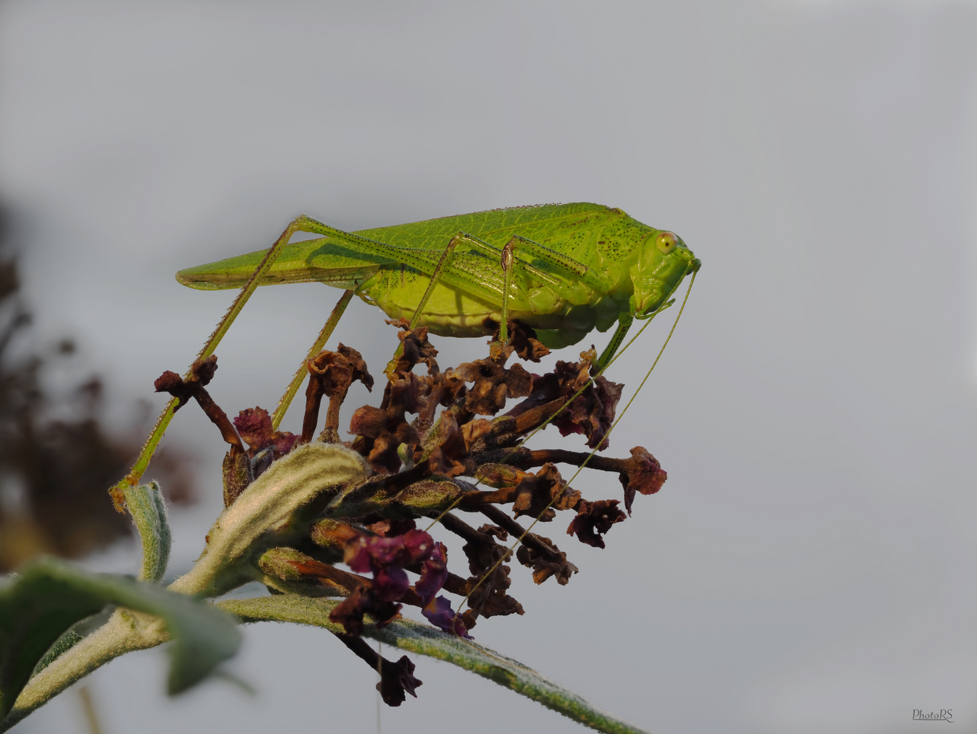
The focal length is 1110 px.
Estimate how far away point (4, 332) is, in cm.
8.9
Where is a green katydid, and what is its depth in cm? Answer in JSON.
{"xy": [471, 277], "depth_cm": 7.4}
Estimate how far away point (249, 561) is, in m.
0.047
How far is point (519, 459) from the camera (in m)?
0.051
